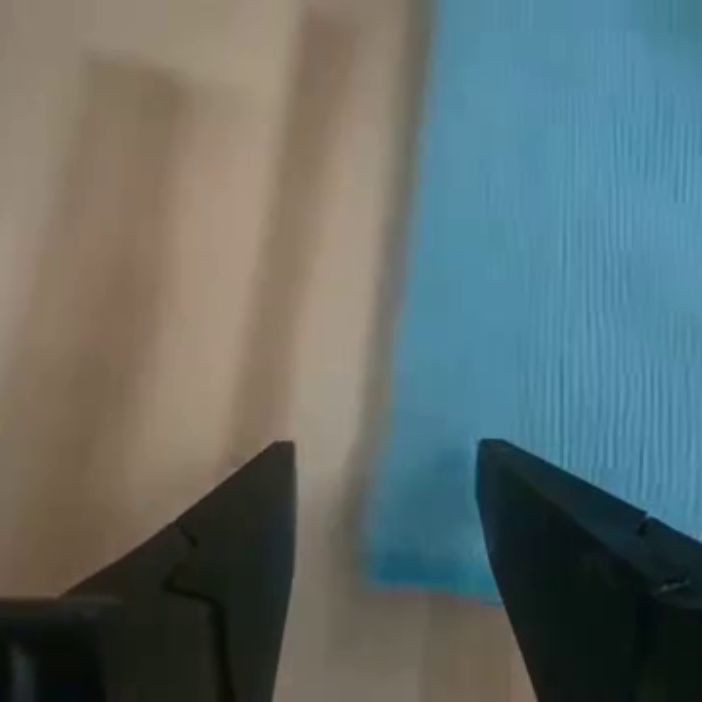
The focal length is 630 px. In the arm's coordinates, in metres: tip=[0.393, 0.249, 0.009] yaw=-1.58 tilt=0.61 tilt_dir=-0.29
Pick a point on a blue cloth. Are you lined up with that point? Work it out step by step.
Blue cloth: pixel (671, 324)
Spot straight below the gripper: (358, 466)
Error right in the image ≈ 0.077 m
Error up in the image ≈ 0.034 m
Image right, in the arm's axes = (cos(yaw), sin(yaw)) = (cos(-1.58), sin(-1.58)) = (-0.009, -1.000)
Image up, in the arm's axes = (-sin(yaw), cos(yaw)) = (1.000, -0.009)
Move = error right × image right + error up × image up = 0.077 × (-0.009, -1.000) + 0.034 × (1.000, -0.009) = (0.033, -0.077) m
New position = tip + move = (0.393, 0.249) + (0.033, -0.077) = (0.426, 0.172) m
Length of the move = √(0.033² + (-0.077)²) = 0.084 m
Lined up (within 0.02 m)? 0.084 ≥ 0.02, so no
